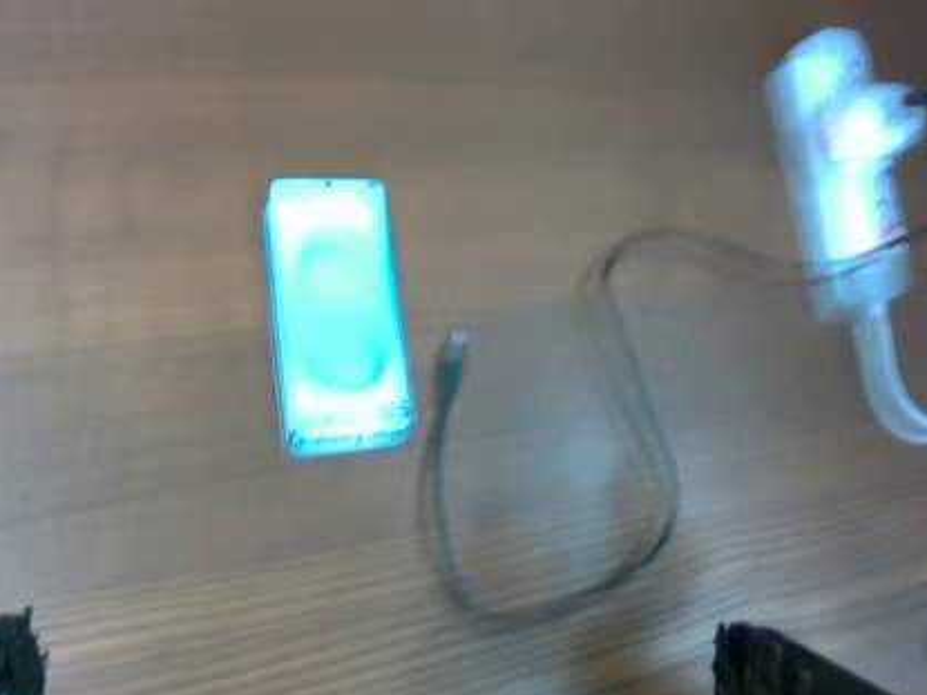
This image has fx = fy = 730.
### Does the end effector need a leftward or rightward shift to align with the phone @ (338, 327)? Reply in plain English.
Relative to the end effector, the phone @ (338, 327) falls on the left.

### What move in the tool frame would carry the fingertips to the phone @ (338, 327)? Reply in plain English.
The TCP reaches the phone @ (338, 327) after a tool-frame translation of 1.2 inches left, 2.6 inches down and 12.3 inches forward.

